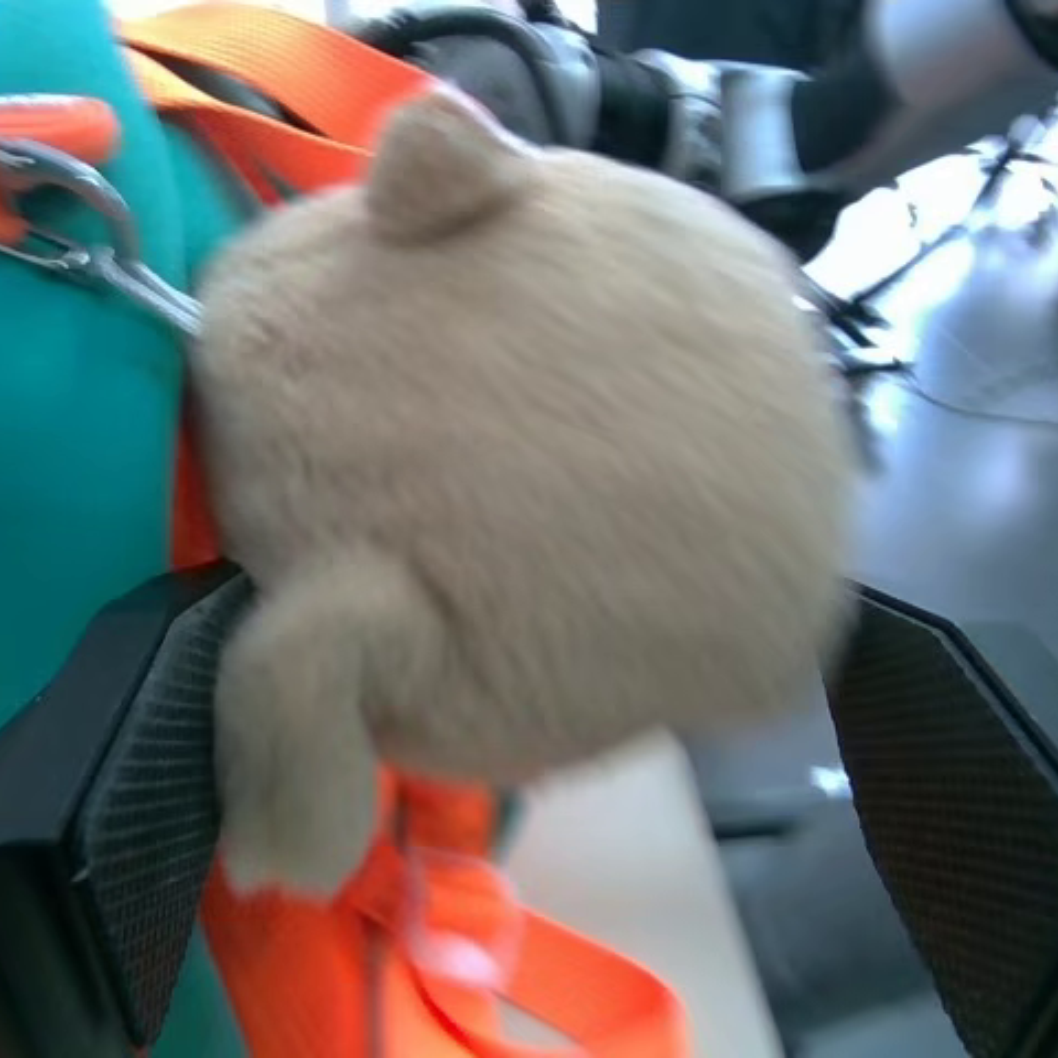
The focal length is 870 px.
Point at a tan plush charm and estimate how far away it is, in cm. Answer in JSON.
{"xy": [521, 439], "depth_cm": 8.5}
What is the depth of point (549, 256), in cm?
8.6
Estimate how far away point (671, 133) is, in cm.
31.9
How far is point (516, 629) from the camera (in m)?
0.08
